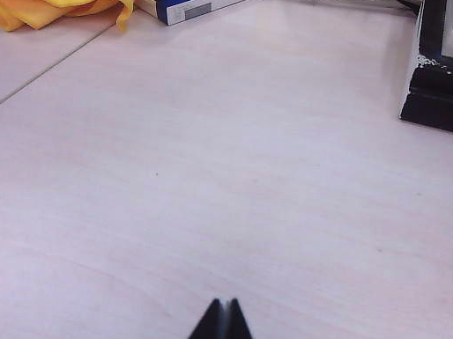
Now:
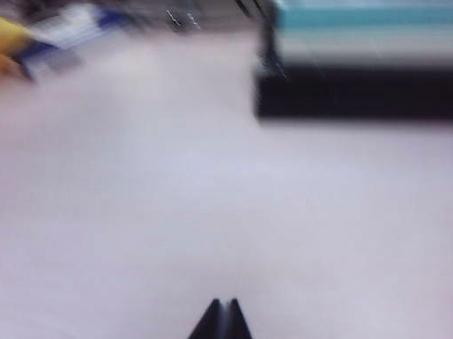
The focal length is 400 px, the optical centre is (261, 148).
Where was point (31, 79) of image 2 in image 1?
[162, 21]
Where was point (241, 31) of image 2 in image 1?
[376, 10]
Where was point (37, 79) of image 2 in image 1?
[168, 22]
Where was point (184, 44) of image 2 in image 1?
[315, 13]
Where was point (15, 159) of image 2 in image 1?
[153, 105]
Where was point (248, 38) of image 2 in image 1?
[383, 19]
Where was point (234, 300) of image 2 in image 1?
on the gripper
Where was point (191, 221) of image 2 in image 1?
[332, 216]
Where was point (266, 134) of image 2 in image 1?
[409, 137]
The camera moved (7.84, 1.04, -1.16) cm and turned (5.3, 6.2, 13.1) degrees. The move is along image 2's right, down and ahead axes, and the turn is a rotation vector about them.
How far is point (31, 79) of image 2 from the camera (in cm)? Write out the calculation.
Same point in image 1: (162, 21)
Lens distortion: small
With the camera's turn undone = (162, 21) rotated by (-5.3, -6.2, -13.1) degrees = (95, 87)
Parallax in x = 95 − 31 = 64 px
Pixels from centre = 95 − 261 = -166 px
Depth = (focal length × move right − pixels from centre × move ahead) ÷ parallax = (400 × 7.84 − (-166) × (-1.16)) ÷ 64 = (3136 − 192.56) ÷ 64 = 2943.44 ÷ 64 = 46.0 cm
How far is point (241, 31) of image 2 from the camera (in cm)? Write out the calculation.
Same point in image 1: (376, 10)
Lens distortion: small
With the camera's turn undone = (376, 10) rotated by (-5.3, -6.2, -13.1) degrees = (300, 36)
Parallax in x = 300 − 241 = 59 px
Pixels from centre = 300 − 261 = 39 px
Depth = (focal length × move right − pixels from centre × move ahead) ÷ parallax = (400 × 7.84 − 39 × (-1.16)) ÷ 59 = (3136 − (-45.24)) ÷ 59 = 3181.24 ÷ 59 = 53.9 cm
